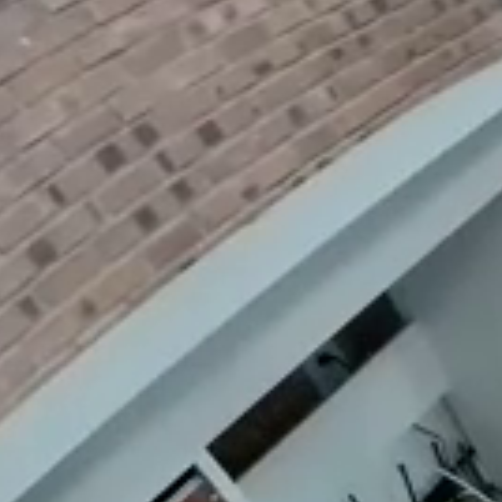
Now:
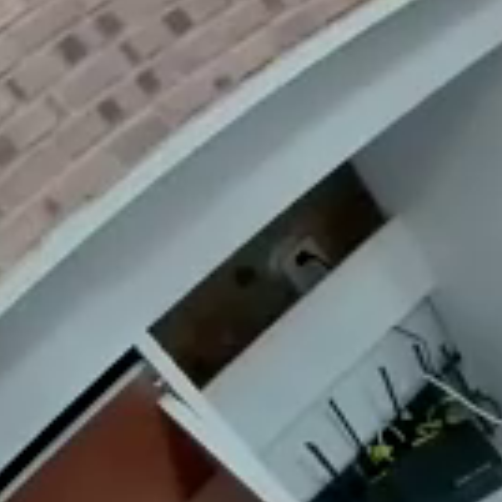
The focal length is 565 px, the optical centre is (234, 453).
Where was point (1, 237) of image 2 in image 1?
[39, 336]
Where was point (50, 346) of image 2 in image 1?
[117, 463]
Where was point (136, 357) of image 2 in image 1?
[194, 473]
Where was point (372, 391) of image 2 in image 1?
[391, 486]
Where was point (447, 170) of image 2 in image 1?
[466, 278]
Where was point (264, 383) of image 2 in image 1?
[291, 484]
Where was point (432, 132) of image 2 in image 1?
[451, 244]
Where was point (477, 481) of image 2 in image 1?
out of view
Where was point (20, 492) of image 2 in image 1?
out of view
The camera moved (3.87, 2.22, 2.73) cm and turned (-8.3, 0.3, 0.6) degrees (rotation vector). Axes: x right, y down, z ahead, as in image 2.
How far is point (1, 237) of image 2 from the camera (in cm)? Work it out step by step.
In image 1: (39, 336)
Lens distortion: too large to triangulate
Depth by eye: about 81.6 cm
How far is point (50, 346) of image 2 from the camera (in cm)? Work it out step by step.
In image 1: (117, 463)
Lens distortion: too large to triangulate
Depth by eye: about 37.2 cm
